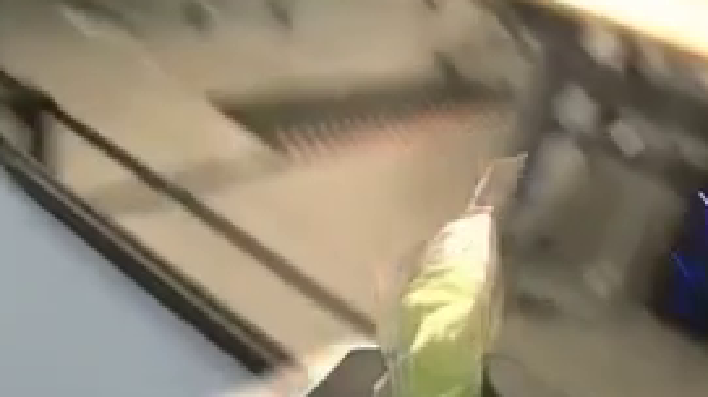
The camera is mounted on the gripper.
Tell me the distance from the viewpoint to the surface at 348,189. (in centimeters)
The depth is 270.2 cm.
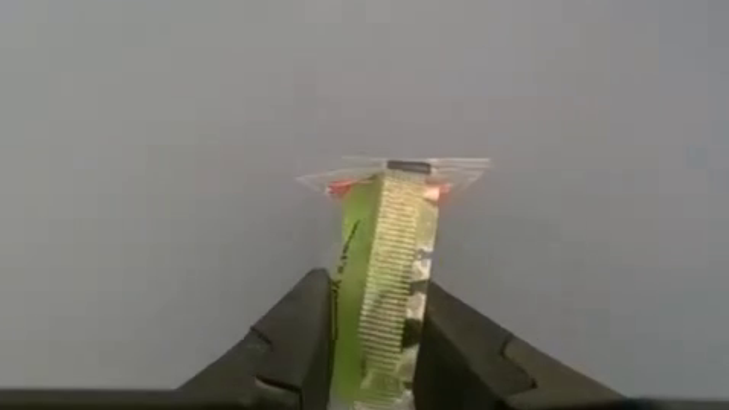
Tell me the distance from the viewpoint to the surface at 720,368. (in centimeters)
The depth is 12.1 cm.
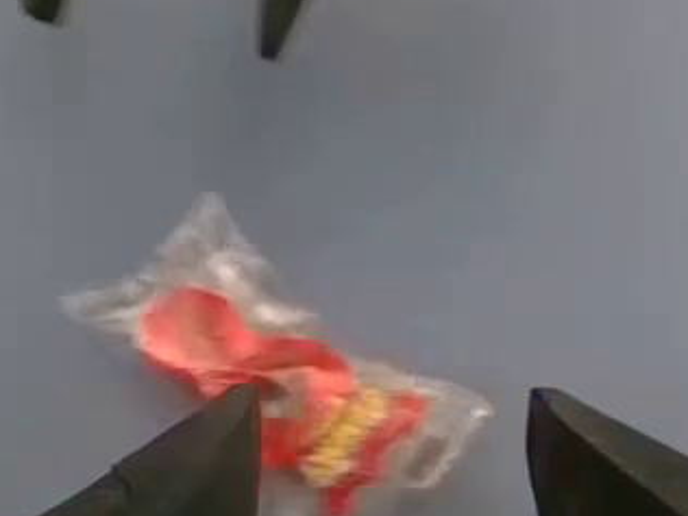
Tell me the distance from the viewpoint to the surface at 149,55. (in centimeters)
The depth is 18.4 cm.
